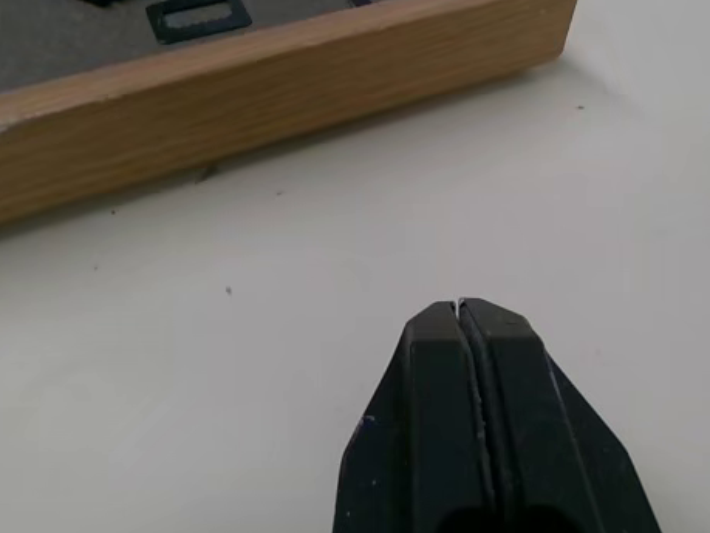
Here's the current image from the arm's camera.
Estimate depth: the spot at (234, 25). Measure in mm. Leave out the unit.
Answer:
138
Tell me how far it is between the spot at (19, 159) and the spot at (234, 25). Measure in mm. Leave out the unit.
Answer:
53
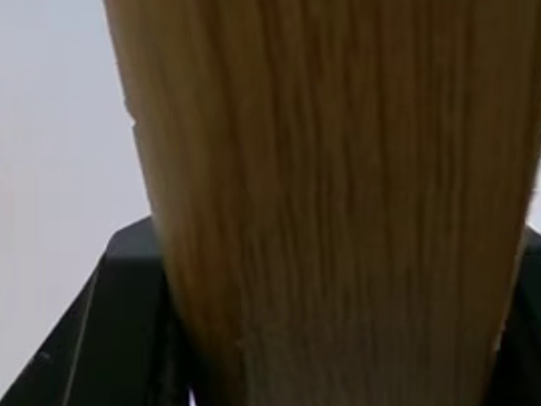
Estimate depth: the spot at (175, 69). Measure in mm. Leave out the unit.
Answer:
53
Tell me how far it is between the spot at (175, 69) and the spot at (268, 310). Measure in mm. Leave out the unit.
Answer:
22
